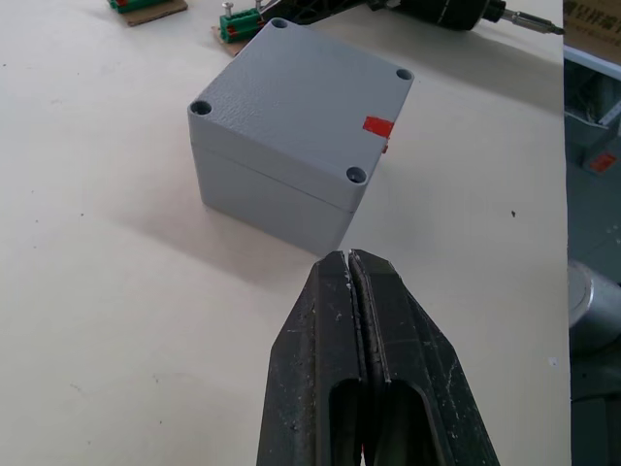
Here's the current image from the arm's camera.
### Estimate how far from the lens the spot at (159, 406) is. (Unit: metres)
Its depth is about 0.138 metres.

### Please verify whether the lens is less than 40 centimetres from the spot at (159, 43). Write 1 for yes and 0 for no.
1

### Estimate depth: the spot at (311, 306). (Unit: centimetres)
It's 7.4 centimetres away.

